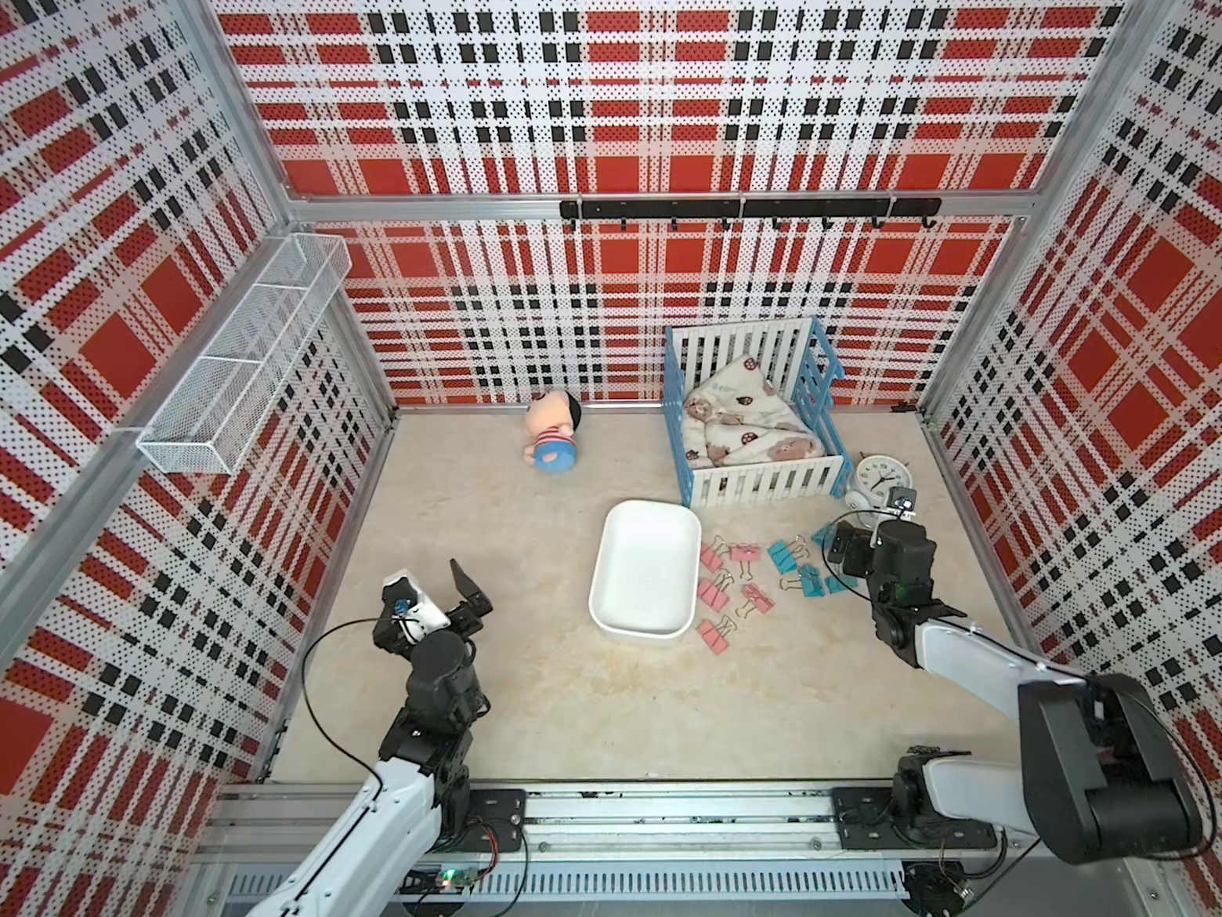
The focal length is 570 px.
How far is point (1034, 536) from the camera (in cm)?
96.3
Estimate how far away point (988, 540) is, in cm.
108.4
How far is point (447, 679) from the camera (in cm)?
60.7
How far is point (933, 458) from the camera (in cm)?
115.4
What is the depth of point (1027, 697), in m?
0.454
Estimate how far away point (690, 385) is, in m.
1.176
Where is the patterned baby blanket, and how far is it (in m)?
(735, 418), 1.192 m
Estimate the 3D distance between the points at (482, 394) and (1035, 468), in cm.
106.9
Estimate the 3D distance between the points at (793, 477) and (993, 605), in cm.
38.6
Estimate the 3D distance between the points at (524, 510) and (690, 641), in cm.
39.3
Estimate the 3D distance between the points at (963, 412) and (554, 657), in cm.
93.4
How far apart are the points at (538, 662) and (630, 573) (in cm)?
20.4
